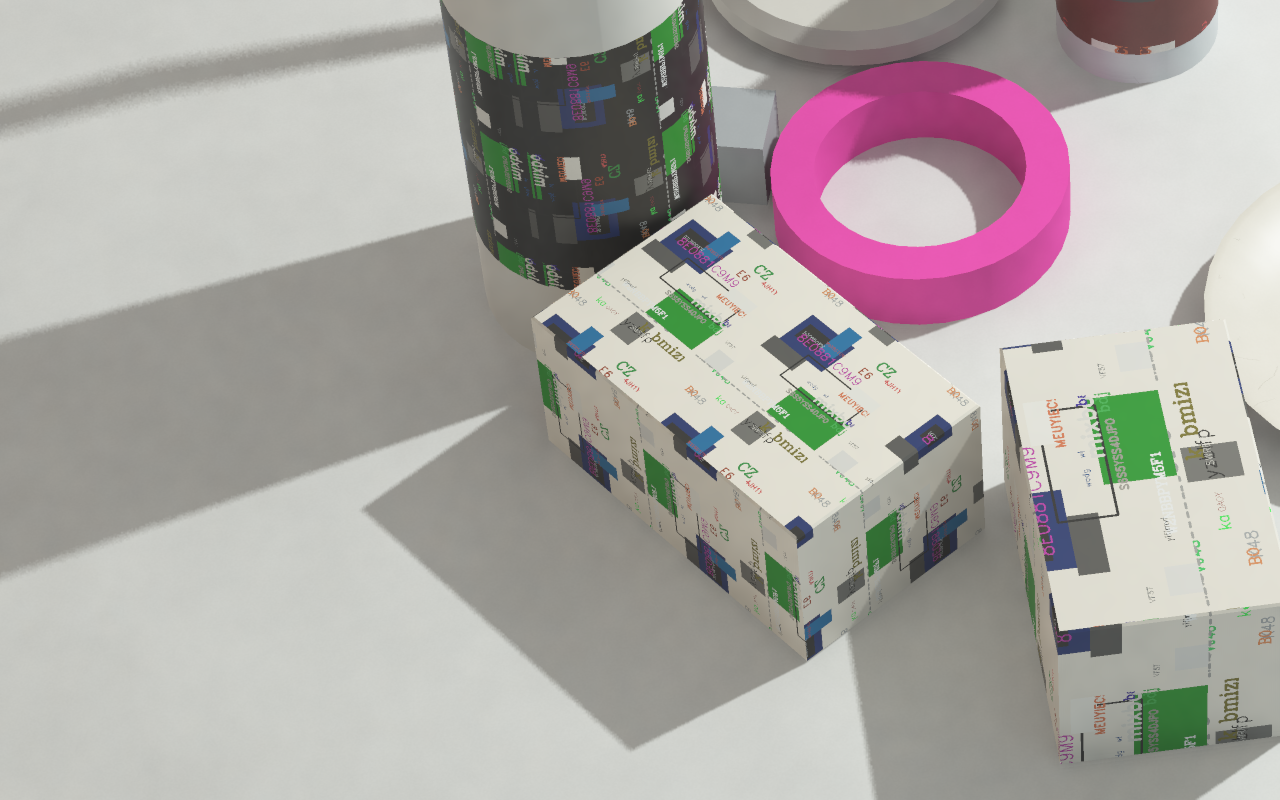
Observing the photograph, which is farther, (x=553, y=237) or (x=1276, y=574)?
(x=553, y=237)

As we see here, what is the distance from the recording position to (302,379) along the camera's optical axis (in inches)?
66.60

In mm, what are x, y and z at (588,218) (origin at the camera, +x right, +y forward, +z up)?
(-18, 1626, 62)

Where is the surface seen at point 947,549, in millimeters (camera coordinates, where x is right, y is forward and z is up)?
(104, 1612, -51)

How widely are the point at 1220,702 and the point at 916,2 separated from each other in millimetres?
344

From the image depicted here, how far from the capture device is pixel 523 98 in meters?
1.586

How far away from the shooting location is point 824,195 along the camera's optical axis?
1729mm

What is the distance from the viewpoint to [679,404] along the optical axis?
158.3cm

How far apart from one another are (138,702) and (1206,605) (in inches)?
14.30

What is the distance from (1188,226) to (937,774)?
0.841 feet

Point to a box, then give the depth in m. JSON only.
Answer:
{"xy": [1143, 540], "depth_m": 1.524}

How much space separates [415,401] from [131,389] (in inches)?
4.05

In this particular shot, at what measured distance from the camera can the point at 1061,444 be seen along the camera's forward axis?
155.2 centimetres

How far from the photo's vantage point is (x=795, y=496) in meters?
1.553

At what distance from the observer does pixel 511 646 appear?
1.606 meters

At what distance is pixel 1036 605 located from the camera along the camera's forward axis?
1568 millimetres
